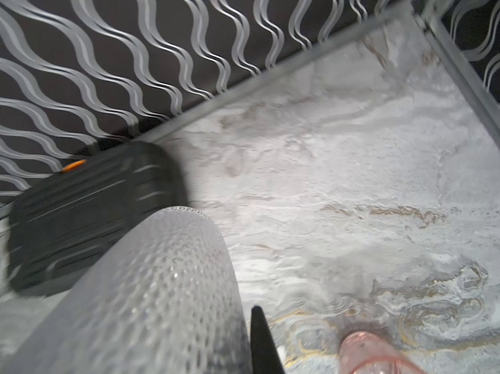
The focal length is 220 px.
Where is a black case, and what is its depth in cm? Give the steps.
Pixel: (78, 211)
Opposite edges: (7, 268), (167, 154)
Size in the image = √((167 - 7)² + (268 - 154)²) = 196 px
Real size ≈ 25.3 cm
Distance = focal length · real size / size in the image = 220 · 25.3 / 196 = 28.4 cm
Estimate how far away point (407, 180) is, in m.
0.252
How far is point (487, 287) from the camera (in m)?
0.217
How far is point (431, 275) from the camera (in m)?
0.230
